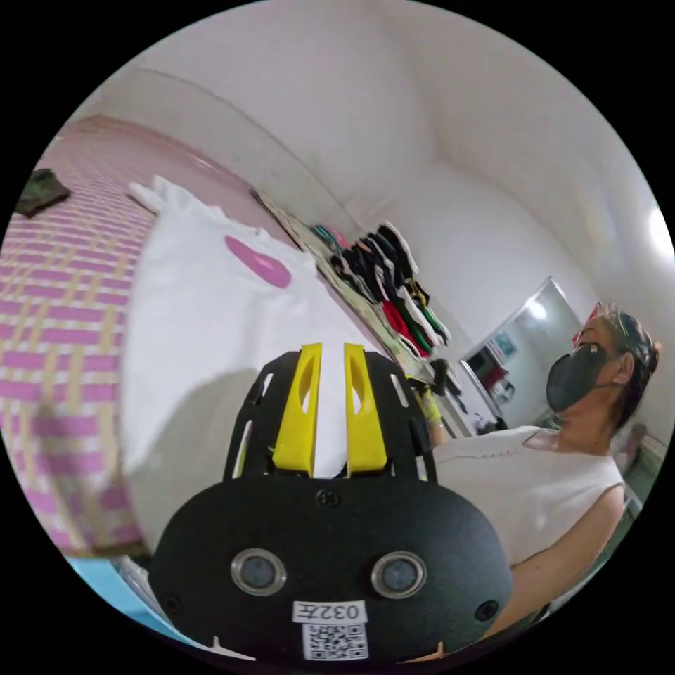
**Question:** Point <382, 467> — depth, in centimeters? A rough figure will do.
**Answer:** It's 6 centimeters away.

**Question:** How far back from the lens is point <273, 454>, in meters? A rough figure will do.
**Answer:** About 0.06 meters.

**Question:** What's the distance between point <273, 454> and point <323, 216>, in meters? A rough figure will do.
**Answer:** Roughly 2.35 meters.

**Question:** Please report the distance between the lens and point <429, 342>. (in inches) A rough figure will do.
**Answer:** Approximately 40 inches.

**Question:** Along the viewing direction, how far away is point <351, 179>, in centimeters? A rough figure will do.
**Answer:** Estimated at 164 centimeters.

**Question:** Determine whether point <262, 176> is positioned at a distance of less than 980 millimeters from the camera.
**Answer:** Nope

